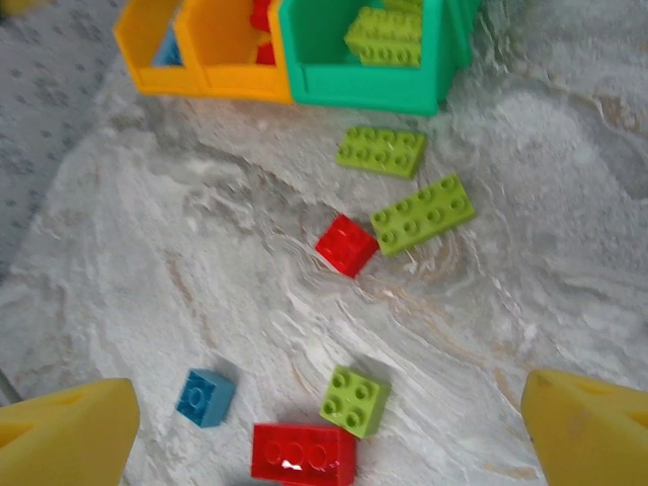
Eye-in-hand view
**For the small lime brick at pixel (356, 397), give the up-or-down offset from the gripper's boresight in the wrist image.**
0.106 meters down in the tool frame.

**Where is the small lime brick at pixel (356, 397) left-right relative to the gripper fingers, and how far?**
About 0.018 meters right, I think.

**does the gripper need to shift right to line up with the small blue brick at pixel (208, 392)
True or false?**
False.

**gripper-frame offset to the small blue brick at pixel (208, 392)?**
Shift 0.087 meters left, 0.150 meters down and 0.146 meters forward.

